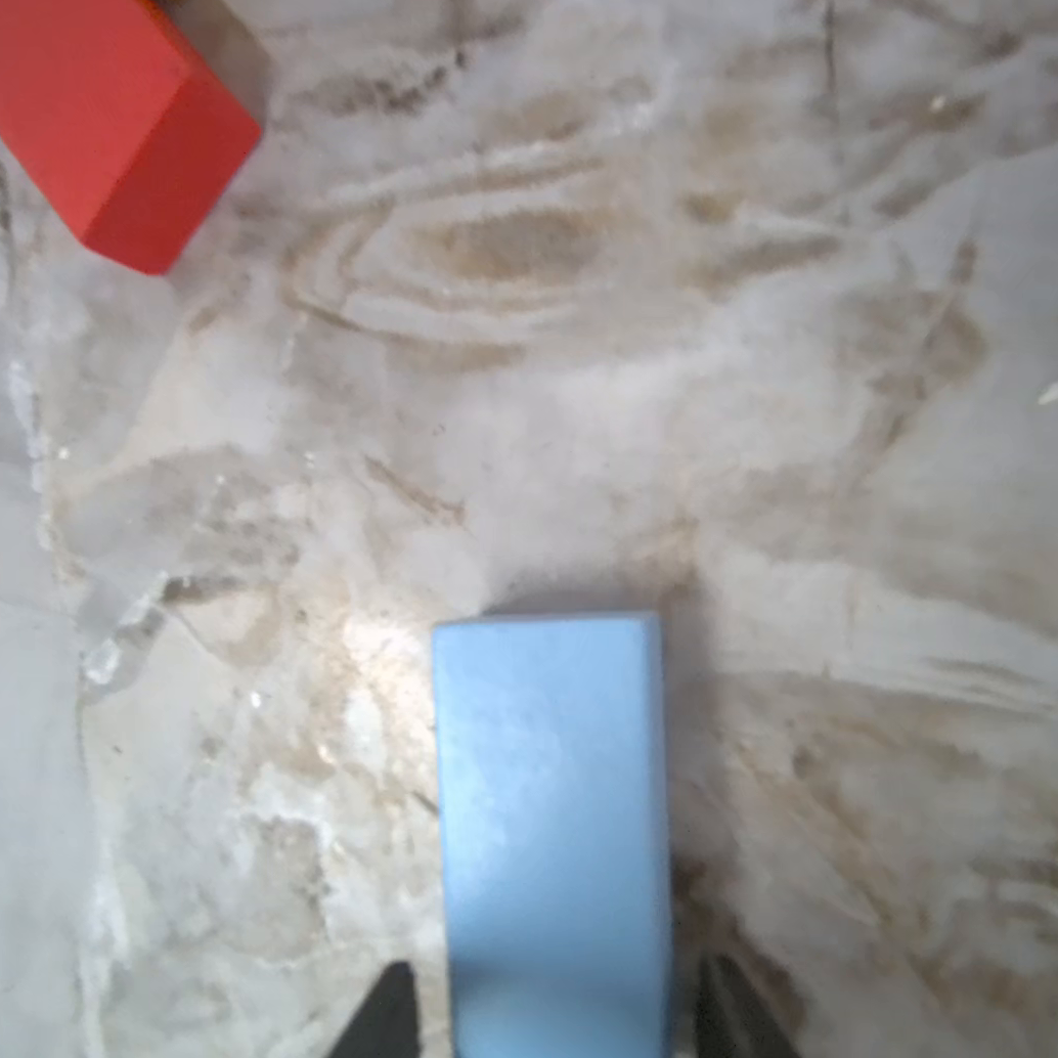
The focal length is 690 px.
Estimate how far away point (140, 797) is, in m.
0.123
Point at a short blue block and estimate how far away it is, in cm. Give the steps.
Pixel: (545, 688)
Edge pixels: (444, 878), (668, 870)
Apparent size = sqrt((668 - 444)**2 + (878 - 870)**2) = 224 px
Actual size ~ 2.8 cm
Depth = focal length * actual size / apparent size = 690 * 2.8 / 224 = 8.6 cm
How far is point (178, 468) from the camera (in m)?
0.117
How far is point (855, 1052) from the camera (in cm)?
9.2
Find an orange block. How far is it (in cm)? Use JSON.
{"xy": [94, 90], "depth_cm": 9.9}
